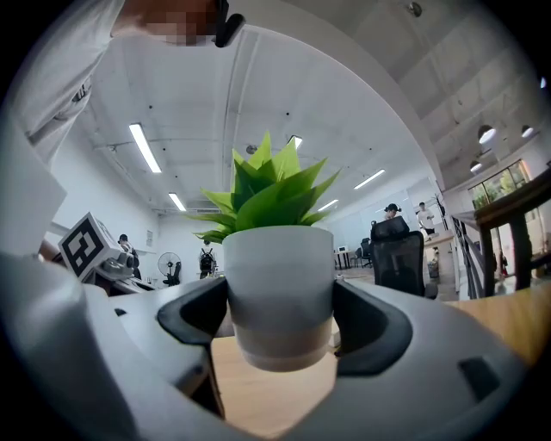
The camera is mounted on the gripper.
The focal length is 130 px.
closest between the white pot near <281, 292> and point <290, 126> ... The white pot near <281, 292>.
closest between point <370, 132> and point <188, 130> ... Point <188, 130>.
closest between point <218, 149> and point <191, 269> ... Point <218, 149>.
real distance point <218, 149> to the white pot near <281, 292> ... 3.20 m.
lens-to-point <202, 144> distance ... 2.30 m.
